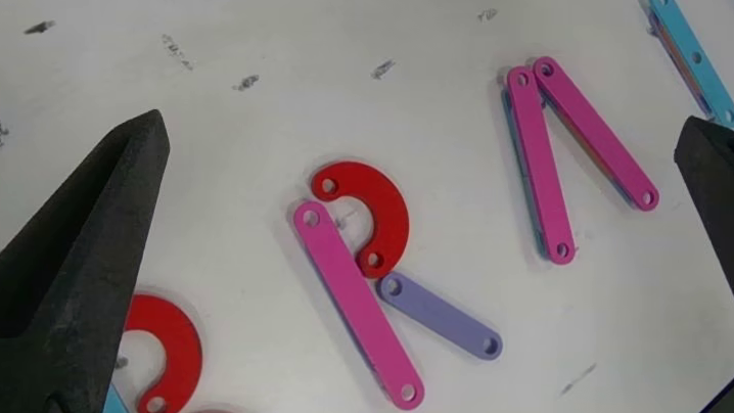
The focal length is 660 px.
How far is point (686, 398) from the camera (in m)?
0.446
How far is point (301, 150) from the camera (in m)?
0.387
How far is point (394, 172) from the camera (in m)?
0.404
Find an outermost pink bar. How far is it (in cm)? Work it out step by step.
Pixel: (588, 126)
Endpoints: (536, 60), (654, 208)
Span in pixels = √((654 - 536)² + (208 - 60)²) = 189 px
Real span ≈ 13.0 cm
Distance from the camera = focal length × real span / span in pixels = 660 × 13.0 / 189 = 45.4 cm
